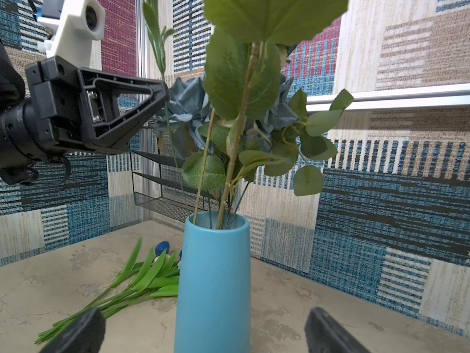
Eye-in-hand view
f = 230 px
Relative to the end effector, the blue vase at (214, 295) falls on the right.
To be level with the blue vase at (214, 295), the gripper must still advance 3.9 in.
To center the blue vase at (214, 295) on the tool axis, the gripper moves 0.4 in right and 3.9 in down.
